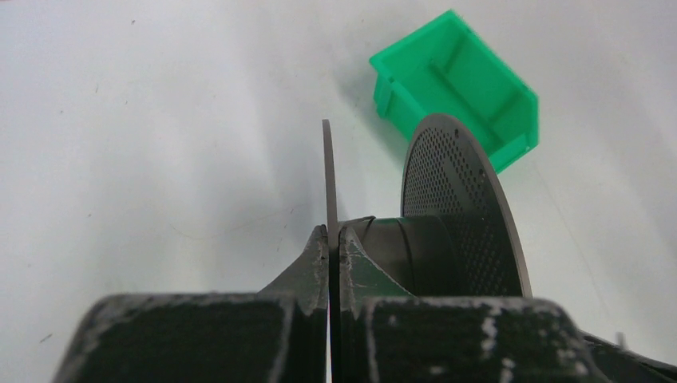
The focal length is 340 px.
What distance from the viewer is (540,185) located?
0.41m

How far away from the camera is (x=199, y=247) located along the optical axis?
380mm

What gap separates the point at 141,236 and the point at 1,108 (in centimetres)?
25.2

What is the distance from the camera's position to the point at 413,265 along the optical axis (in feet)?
0.57

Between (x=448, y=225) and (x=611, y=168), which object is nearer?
(x=448, y=225)

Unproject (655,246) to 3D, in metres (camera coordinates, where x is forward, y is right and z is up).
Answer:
(0.396, 0.366, -0.064)

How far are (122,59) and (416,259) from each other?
47.3 centimetres

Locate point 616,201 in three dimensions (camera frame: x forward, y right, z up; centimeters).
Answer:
(41.0, 33.3, -1.2)

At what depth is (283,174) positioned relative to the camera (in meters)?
0.41

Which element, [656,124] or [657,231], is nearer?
[657,231]

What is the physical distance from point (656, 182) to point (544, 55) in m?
0.21

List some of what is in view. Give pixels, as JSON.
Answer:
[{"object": "hub", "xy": [366, 222]}]

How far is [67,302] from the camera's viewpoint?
0.36 m

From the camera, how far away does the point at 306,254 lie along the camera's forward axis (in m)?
0.11

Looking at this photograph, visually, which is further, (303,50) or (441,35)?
(303,50)

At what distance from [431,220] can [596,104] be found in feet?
1.35

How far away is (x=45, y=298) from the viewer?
1.184 ft

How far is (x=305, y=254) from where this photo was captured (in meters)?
0.11
